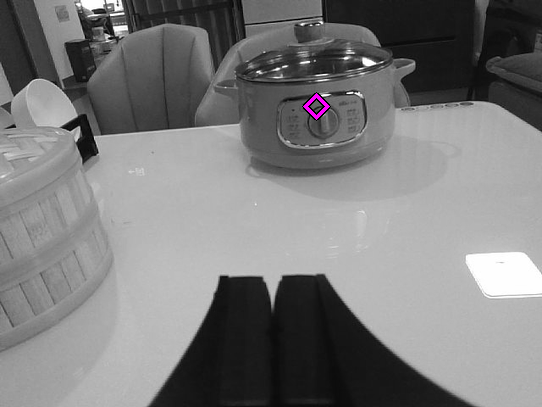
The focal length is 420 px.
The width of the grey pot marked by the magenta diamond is 25.3 cm.
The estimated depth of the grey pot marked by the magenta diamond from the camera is 54.2 cm.
